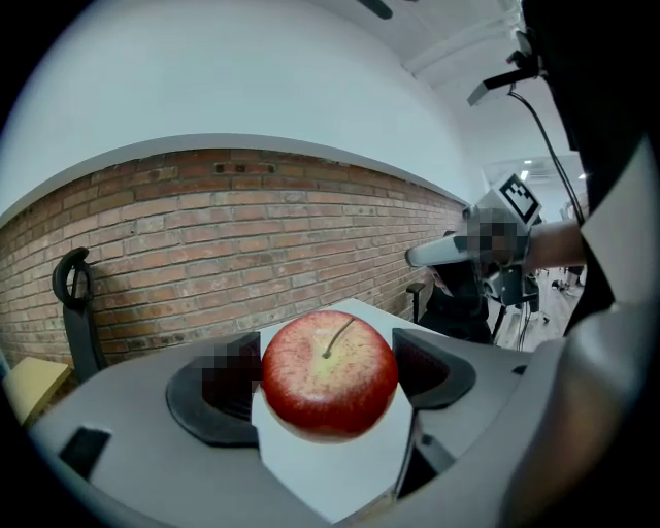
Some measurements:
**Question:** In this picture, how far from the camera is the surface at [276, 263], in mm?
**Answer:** Approx. 568 mm.

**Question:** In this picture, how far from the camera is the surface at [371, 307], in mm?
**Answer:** Approx. 649 mm.

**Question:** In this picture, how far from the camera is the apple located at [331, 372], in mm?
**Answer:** Approx. 59 mm.

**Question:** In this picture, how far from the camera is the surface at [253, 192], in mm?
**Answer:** Approx. 495 mm.

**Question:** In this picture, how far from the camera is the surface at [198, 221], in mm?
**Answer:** Approx. 410 mm.

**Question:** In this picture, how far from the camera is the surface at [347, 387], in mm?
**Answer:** Approx. 55 mm.

